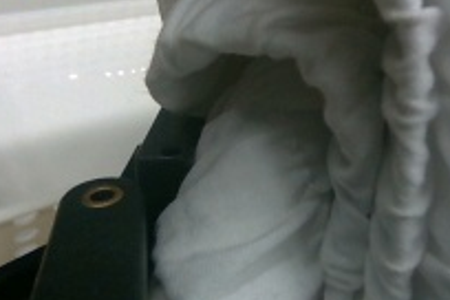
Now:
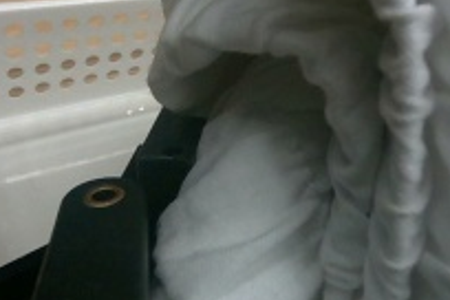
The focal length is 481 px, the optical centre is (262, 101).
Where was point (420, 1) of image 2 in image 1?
moved
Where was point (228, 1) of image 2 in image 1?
moved
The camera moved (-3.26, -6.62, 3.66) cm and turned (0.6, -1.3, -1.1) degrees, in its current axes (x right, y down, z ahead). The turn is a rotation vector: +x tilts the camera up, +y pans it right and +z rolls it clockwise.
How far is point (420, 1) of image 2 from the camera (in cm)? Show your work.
Same point in image 1: it moved, so can't triangulate
Depth ≈ 5.5 cm
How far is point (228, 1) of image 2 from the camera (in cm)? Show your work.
Same point in image 1: it moved, so can't triangulate
Depth ≈ 7.1 cm
